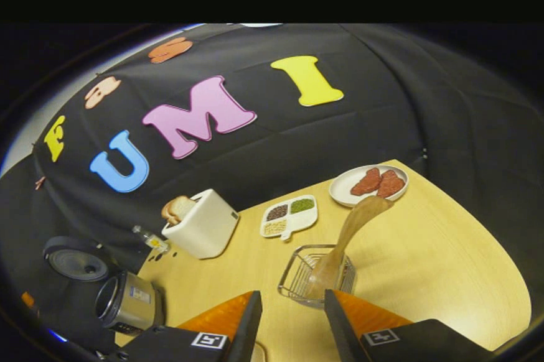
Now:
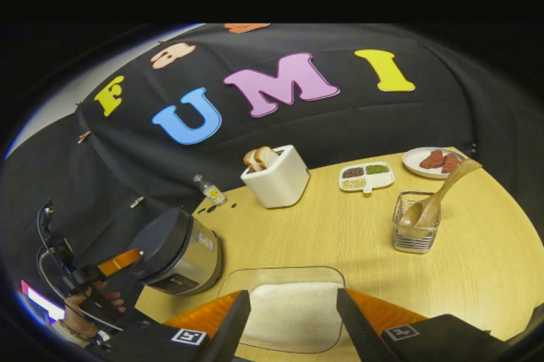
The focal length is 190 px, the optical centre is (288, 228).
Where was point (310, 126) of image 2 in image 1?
[234, 162]
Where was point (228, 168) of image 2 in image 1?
hidden
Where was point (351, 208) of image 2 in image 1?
[270, 257]
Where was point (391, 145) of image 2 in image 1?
[326, 168]
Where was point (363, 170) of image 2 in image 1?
[287, 209]
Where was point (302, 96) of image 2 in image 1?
[218, 128]
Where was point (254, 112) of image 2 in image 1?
[176, 153]
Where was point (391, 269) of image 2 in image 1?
[304, 335]
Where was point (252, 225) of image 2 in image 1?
[184, 278]
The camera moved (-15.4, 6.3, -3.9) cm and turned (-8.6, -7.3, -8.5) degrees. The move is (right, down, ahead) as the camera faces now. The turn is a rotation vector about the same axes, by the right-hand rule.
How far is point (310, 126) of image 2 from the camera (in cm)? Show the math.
Same point in image 1: (234, 162)
Lens distortion: too large to triangulate
Depth by eye ≈ 61.8 cm
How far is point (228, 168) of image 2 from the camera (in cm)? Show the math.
Same point in image 1: hidden, so can't triangulate
Depth by eye ≈ 84.7 cm
